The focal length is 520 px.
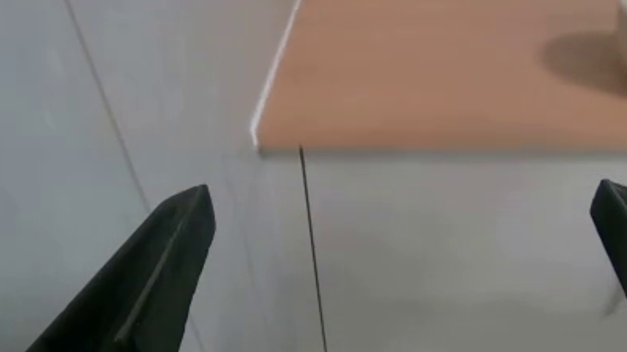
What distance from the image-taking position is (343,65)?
1.426 ft

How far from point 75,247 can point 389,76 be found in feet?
0.95

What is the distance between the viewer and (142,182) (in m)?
0.23

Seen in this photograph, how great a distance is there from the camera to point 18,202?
15.9 centimetres

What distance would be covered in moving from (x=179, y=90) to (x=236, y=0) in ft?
0.38

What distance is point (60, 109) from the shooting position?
6.97 inches

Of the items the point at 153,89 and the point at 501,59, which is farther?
the point at 501,59

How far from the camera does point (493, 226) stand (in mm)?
403

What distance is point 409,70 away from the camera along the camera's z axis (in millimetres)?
418

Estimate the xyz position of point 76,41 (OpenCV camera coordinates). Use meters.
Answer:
(-0.077, -0.044, 0.184)

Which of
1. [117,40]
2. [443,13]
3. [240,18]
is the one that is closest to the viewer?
[117,40]

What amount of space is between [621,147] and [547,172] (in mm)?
53

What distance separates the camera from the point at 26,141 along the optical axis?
16.2cm

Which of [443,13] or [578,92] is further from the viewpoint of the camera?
[443,13]

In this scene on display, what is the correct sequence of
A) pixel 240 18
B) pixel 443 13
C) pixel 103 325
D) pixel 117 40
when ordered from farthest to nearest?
pixel 443 13 > pixel 240 18 > pixel 117 40 > pixel 103 325

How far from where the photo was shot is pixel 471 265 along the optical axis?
17.00 inches

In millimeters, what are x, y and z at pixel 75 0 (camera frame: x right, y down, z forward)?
(-77, -56, 182)

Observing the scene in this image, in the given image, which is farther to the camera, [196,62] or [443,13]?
[443,13]

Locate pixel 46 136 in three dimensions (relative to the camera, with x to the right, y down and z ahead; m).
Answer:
(-0.082, -0.012, 0.171)

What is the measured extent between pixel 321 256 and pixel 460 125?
16.7 cm

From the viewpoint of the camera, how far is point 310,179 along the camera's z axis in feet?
1.29

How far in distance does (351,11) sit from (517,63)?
0.605ft

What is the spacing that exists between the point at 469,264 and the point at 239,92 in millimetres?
238
